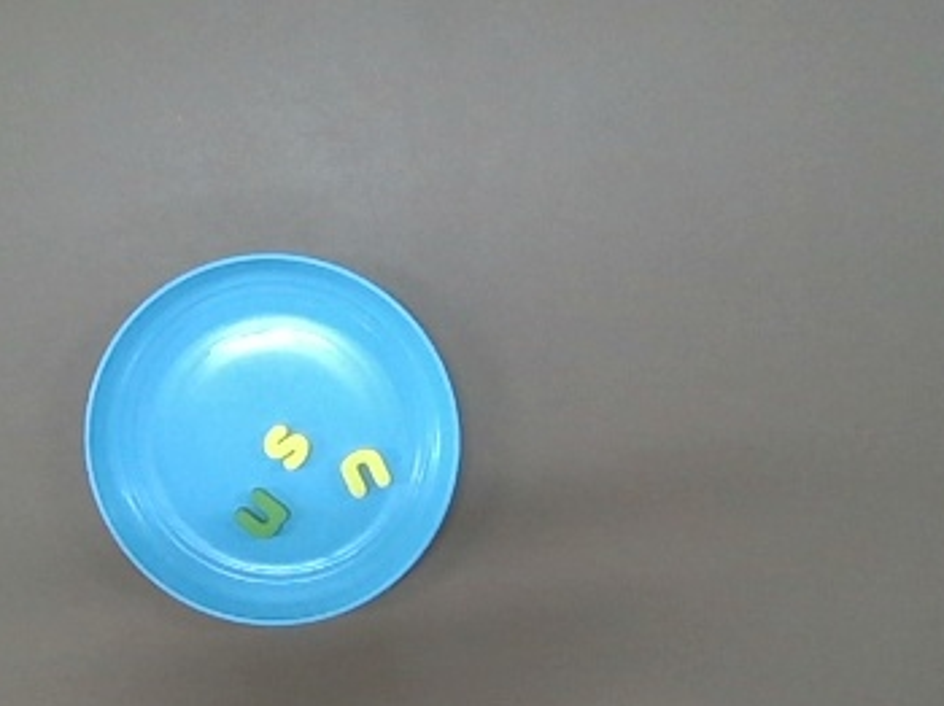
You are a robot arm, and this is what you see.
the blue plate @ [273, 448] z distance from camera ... 0.567 metres
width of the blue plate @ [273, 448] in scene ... 0.198 metres
